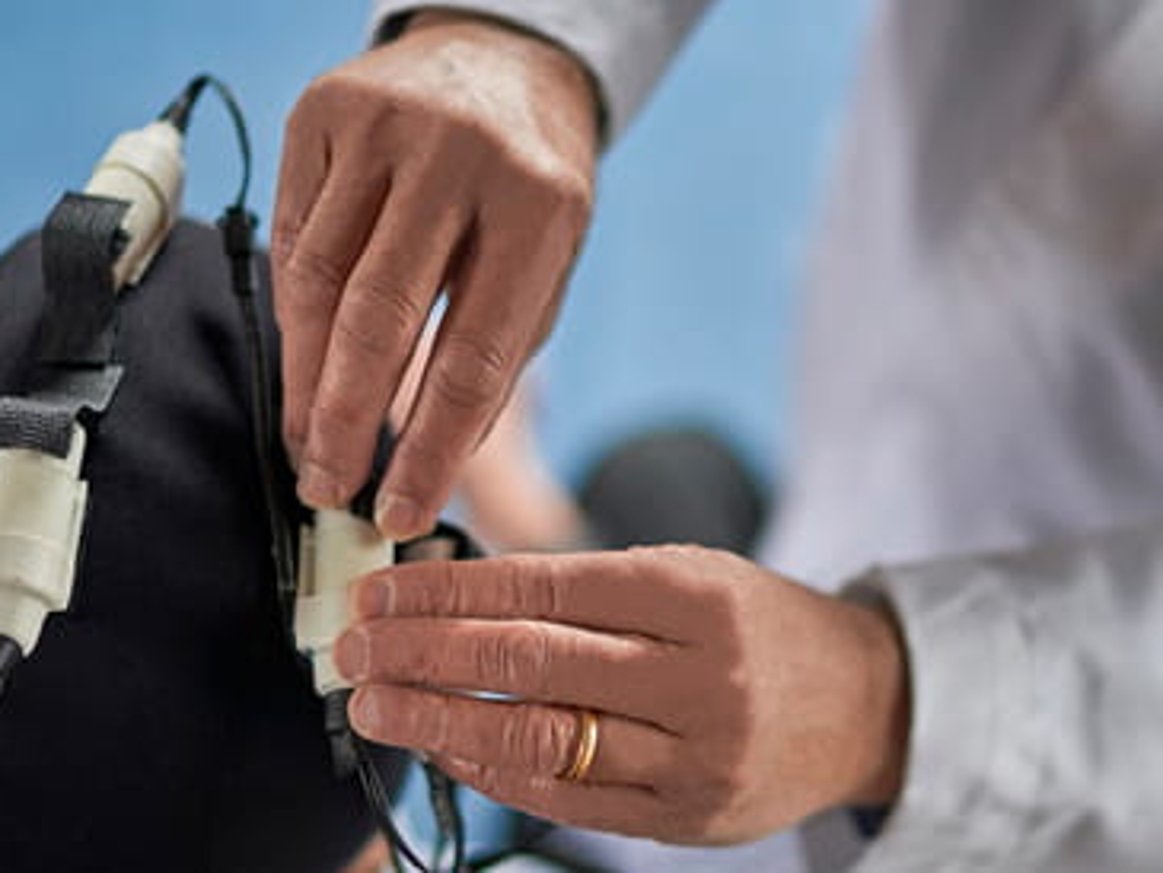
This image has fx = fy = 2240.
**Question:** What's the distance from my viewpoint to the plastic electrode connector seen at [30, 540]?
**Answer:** 0.634 metres

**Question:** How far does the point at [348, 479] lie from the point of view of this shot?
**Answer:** 0.685 metres

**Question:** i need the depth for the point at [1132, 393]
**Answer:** 0.910 metres

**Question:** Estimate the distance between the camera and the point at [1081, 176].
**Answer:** 0.903 metres

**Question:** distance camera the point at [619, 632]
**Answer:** 0.692 metres

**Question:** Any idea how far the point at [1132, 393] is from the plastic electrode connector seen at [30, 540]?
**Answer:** 0.490 metres

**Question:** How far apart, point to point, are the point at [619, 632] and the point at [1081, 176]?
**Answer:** 0.339 metres

